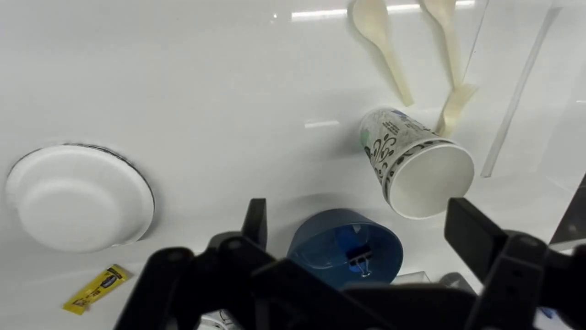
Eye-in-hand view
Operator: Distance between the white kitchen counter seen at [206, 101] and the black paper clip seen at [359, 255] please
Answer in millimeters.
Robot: 274
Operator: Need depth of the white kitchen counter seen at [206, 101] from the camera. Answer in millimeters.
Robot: 365
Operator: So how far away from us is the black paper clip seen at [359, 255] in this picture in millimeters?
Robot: 446
